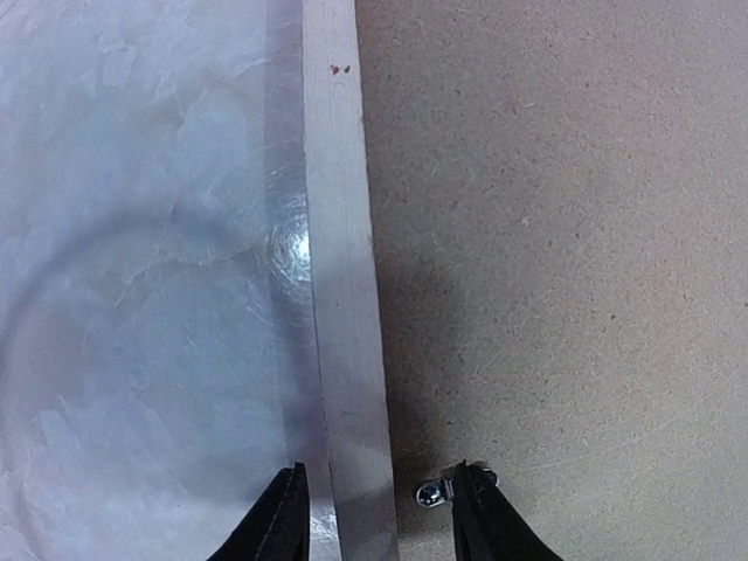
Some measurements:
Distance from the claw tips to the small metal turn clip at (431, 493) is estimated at 2.3 centimetres.
